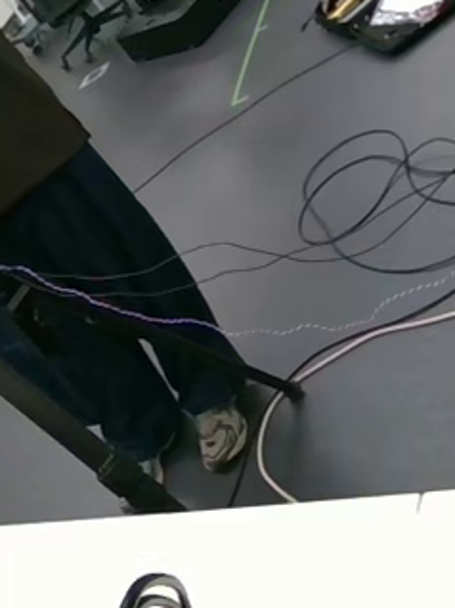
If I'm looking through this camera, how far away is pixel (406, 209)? ~1.96 m
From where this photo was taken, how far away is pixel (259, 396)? ~1.81 m
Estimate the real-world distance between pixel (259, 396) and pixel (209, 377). ~0.14 m
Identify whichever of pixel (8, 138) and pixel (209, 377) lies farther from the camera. pixel (209, 377)
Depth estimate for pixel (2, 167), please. ~1.26 m
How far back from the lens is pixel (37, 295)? ~0.97 m
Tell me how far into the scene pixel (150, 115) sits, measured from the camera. ~3.47 m
